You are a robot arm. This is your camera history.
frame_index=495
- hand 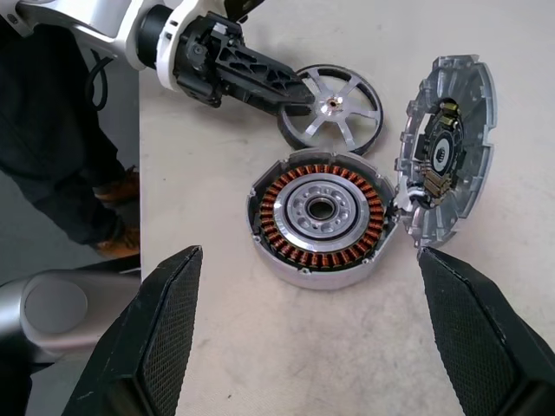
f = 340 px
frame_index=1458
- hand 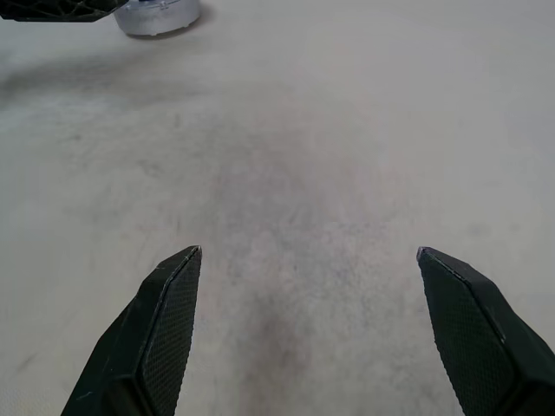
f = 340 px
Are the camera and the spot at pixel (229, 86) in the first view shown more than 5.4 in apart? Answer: Yes.
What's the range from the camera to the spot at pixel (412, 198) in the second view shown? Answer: 6.7 in.
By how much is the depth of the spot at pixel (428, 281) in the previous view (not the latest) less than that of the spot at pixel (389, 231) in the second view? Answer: 2.3 in.
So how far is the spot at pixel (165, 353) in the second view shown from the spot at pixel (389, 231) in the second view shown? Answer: 4.6 in.
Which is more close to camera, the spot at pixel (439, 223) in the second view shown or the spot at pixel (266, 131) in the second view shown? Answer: The spot at pixel (439, 223) in the second view shown.
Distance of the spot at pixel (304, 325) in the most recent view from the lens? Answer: 5.2 in.
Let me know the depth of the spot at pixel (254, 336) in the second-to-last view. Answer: 7.4 in.
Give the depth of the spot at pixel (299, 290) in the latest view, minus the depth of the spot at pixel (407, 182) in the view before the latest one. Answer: -2.1 in.
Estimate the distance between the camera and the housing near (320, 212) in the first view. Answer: 8.6 in.
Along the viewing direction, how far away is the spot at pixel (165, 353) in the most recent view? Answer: 2.8 in.
